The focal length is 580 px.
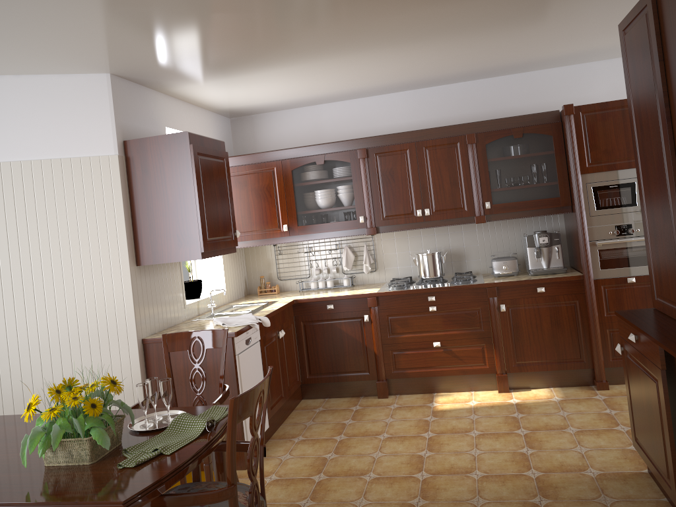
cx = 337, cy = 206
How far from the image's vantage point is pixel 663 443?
237 cm

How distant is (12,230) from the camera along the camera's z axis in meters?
3.32

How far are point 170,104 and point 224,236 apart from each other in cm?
116

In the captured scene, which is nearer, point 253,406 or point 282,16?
point 253,406

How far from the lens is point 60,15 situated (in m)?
2.60

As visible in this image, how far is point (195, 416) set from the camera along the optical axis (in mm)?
1959

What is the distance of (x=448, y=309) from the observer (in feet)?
14.5

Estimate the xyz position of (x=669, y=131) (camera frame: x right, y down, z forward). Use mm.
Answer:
(1352, -309, 2379)

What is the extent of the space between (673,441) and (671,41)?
157 centimetres

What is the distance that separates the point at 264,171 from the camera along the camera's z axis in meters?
4.85

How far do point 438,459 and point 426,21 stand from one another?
8.04 feet

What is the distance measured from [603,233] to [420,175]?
4.55ft

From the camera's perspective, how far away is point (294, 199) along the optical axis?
188 inches

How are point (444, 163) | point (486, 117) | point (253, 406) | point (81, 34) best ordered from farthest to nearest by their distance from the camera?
point (486, 117) → point (444, 163) → point (81, 34) → point (253, 406)

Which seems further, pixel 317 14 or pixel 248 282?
pixel 248 282

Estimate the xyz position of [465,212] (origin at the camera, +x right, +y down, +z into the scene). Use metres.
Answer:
(0.98, 0.05, 4.50)

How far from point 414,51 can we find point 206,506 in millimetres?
2969

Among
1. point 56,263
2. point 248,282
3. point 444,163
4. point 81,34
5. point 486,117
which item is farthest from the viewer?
point 248,282

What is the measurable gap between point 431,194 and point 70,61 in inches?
105

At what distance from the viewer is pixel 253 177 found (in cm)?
486

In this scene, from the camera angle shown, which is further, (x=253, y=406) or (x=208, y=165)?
(x=208, y=165)

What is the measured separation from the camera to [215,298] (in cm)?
464

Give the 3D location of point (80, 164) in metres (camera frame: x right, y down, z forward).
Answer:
(-1.53, -0.25, 3.46)
